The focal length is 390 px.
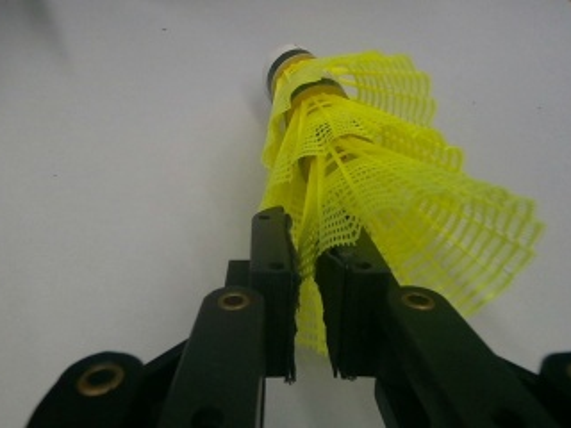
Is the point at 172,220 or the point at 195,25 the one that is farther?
the point at 195,25

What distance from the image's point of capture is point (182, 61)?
19.6 cm

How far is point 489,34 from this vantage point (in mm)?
253

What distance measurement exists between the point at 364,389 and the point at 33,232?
12.2 centimetres

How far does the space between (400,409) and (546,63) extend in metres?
0.255

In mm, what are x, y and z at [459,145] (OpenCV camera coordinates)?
(82, -33, 188)

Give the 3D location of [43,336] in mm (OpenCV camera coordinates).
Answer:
(-73, 37, 113)

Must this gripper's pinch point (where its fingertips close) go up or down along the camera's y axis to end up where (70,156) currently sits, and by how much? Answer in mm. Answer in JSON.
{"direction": "up", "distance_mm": 30}

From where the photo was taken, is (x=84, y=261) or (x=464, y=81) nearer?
(x=84, y=261)

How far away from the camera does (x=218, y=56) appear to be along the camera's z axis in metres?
0.203

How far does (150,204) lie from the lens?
14.5 cm

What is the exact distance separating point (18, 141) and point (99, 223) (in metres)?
0.056

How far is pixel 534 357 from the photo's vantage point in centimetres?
13.2

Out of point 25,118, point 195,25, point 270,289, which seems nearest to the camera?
point 270,289

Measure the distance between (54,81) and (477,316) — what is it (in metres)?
0.204

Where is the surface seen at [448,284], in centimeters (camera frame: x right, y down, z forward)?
(5.5, 2.4, 13.4)

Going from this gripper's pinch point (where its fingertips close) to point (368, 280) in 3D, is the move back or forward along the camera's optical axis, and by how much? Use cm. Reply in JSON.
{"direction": "back", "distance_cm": 3.7}

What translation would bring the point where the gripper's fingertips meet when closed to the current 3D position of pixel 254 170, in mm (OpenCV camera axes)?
(-17, -25, 49)

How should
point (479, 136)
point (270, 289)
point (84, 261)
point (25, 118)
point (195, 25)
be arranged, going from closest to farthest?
point (270, 289) → point (84, 261) → point (25, 118) → point (479, 136) → point (195, 25)

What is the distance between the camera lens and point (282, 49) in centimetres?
17.3

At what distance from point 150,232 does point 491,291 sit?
0.407 ft

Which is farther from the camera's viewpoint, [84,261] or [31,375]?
[84,261]

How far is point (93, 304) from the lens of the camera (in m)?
0.121

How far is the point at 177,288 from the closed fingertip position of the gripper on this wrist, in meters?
0.047

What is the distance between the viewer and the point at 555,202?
17.5 cm

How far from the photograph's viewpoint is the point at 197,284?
0.130m

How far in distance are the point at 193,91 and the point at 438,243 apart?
128 millimetres
